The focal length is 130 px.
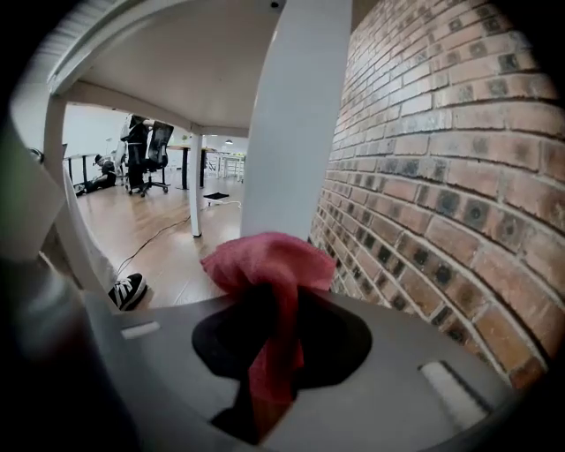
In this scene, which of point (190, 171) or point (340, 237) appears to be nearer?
point (340, 237)

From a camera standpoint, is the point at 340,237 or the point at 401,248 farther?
the point at 340,237

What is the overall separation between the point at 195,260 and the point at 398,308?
0.875 m

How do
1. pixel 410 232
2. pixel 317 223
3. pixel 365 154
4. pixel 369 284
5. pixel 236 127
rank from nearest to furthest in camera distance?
pixel 410 232 → pixel 369 284 → pixel 365 154 → pixel 236 127 → pixel 317 223

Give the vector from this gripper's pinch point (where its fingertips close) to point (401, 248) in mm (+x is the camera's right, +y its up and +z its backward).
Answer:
(272, -9, -143)

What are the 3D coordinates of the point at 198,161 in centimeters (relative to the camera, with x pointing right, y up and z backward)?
(-54.8, 37.7, -70.3)

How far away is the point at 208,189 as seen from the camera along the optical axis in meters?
2.250

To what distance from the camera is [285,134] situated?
0.088 m

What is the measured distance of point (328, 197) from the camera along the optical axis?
730 mm

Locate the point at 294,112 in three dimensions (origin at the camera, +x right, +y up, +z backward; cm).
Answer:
(0.6, 8.1, -8.3)

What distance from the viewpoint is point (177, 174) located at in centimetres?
262.4

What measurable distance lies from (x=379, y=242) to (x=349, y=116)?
2.057ft

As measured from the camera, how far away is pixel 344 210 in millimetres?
543

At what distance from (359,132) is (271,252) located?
0.617 metres

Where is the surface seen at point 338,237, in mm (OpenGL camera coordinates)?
(230, -67, -565)

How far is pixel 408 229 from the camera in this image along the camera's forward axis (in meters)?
0.237

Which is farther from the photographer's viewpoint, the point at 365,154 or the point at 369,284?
the point at 365,154

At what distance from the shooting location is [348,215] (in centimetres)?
51.0

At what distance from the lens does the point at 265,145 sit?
9.5cm

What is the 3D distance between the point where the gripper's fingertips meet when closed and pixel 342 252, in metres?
0.470

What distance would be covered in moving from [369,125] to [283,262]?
57.9cm

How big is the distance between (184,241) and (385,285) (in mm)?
1068

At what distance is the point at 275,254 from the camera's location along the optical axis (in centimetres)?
9.1

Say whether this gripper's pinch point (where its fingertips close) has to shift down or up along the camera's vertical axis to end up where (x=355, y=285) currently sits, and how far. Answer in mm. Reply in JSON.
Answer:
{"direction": "down", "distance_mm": 158}

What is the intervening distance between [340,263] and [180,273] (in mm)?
757

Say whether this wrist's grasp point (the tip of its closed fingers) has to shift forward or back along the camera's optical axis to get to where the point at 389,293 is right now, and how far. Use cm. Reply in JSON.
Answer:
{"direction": "forward", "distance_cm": 14.5}

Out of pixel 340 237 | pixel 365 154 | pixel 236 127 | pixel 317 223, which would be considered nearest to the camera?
pixel 365 154
